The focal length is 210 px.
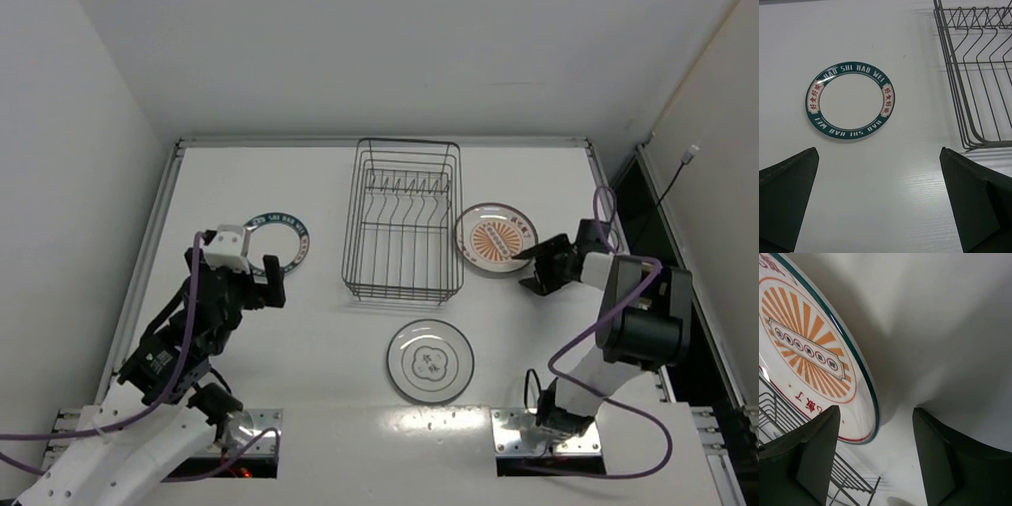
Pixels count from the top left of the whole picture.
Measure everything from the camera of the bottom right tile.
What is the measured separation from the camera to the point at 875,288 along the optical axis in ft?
0.35

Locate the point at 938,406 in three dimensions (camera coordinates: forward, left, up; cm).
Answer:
(13.2, -3.3, -1.7)

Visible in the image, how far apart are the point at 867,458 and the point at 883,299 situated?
0.749ft

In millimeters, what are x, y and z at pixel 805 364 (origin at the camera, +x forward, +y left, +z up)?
(205, 80, 15)

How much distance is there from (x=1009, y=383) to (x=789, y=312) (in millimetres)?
157

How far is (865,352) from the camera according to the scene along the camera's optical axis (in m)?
0.14

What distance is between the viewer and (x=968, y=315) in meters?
0.09

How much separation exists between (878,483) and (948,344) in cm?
28.6

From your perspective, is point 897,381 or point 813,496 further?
point 897,381

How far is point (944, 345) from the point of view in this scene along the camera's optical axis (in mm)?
102

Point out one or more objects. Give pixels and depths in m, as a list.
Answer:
- orange sunburst plate (806, 354): 0.190 m

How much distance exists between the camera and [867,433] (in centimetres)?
17.9

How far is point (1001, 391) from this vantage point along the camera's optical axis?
0.326 ft

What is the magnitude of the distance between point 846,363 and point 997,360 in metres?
0.10

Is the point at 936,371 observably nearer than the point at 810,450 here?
No

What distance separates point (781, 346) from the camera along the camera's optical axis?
0.702ft

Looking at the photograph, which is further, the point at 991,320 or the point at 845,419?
the point at 845,419

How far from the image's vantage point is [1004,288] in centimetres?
7.4
